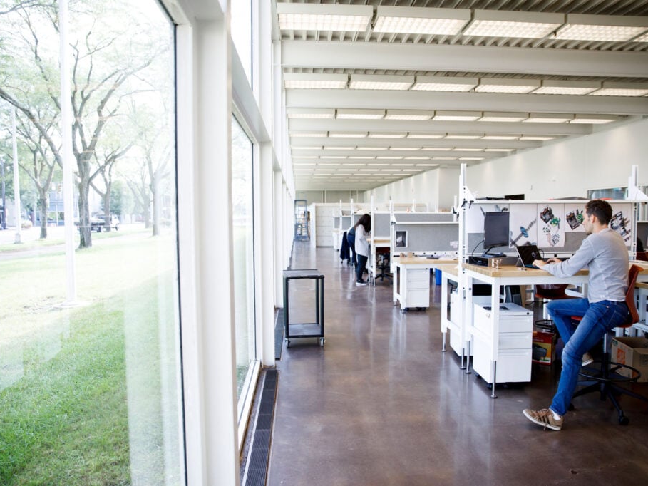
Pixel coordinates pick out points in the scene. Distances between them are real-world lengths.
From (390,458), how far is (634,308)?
5.81 ft

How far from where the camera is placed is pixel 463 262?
11.3ft

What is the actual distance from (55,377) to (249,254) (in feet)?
8.98

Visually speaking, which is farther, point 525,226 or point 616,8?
point 616,8

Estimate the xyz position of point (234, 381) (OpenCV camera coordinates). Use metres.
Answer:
(-0.31, 0.47, 1.45)

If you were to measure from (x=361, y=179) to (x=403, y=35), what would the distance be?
1735cm

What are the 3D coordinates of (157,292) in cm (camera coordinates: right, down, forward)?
(-49, 14, 124)

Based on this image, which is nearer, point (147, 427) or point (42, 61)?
point (42, 61)

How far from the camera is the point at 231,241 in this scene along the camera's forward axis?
141cm

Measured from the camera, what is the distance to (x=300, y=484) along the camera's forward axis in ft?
6.36

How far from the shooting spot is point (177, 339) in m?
1.37

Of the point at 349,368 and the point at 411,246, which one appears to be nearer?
the point at 349,368

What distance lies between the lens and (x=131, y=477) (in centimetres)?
108

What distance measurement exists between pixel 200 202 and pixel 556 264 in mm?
2425

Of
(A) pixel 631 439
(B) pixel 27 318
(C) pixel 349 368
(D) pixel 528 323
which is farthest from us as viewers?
(C) pixel 349 368

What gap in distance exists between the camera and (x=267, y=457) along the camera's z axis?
2.16m

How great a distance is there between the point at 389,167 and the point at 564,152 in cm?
720

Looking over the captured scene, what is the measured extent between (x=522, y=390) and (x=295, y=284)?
546 cm

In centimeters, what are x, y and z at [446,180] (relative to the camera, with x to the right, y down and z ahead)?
(447, -227, 1526)

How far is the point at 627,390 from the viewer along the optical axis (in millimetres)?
2620

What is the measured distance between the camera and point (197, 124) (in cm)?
134

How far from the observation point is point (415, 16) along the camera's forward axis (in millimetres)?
4156

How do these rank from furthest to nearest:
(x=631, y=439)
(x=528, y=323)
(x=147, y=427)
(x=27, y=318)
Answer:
(x=528, y=323) > (x=631, y=439) > (x=147, y=427) > (x=27, y=318)
